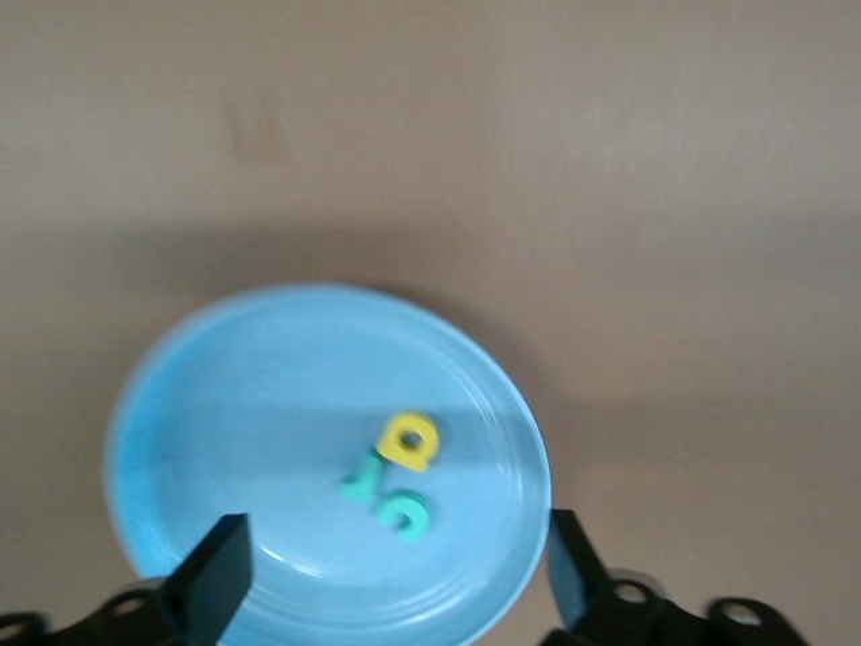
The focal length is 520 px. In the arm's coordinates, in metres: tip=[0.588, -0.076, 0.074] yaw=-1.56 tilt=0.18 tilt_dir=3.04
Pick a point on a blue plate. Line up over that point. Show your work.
Blue plate: at (261, 403)
Spot straight below the gripper: (415, 420)
Error right in the picture ≈ -0.071 m
Error up in the picture ≈ 0.009 m
Picture right, in the arm's axes = (cos(yaw), sin(yaw)) = (cos(-1.56), sin(-1.56)) = (0.011, -1.000)
Picture up, in the arm's axes = (-sin(yaw), cos(yaw)) = (1.000, 0.011)
Move = error right * picture right + error up * picture up = -0.071 * (0.011, -1.000) + 0.009 * (1.000, 0.011) = (0.008, 0.071) m
New position = tip + move = (0.588, -0.076) + (0.008, 0.071) = (0.596, -0.005) m
Length of the move = sqrt(0.008^2 + 0.071^2) = 0.071 m
Lined up to begin with (within 0.02 m)? 0.071 >= 0.02, so no
